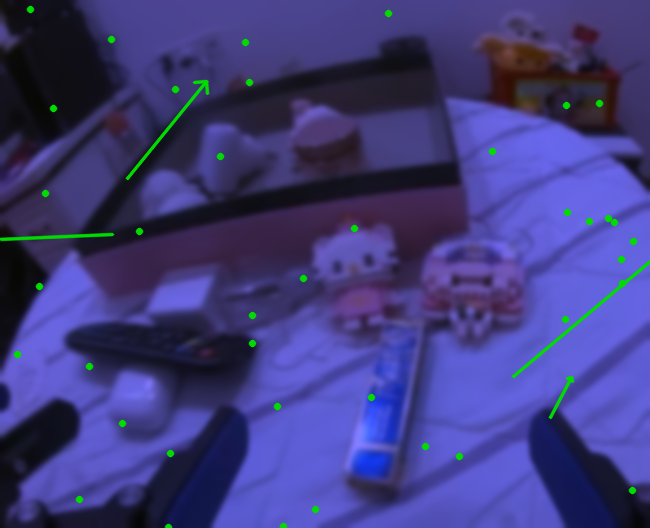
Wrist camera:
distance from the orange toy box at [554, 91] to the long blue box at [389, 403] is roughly 0.963 metres
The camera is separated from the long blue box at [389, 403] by 0.153 metres.
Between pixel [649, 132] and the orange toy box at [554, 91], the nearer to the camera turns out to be the orange toy box at [554, 91].
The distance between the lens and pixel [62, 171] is 0.920 metres.
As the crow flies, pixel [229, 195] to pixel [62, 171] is 0.900 metres.
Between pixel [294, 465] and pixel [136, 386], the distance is 0.103 metres.
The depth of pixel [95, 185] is 1.043 metres.
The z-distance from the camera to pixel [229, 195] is 0.333 metres.
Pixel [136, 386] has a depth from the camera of 0.199 metres.
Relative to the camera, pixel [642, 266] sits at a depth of 0.171 metres.
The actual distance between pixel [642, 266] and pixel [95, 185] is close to 1.248 metres.
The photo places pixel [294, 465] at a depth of 0.158 metres.
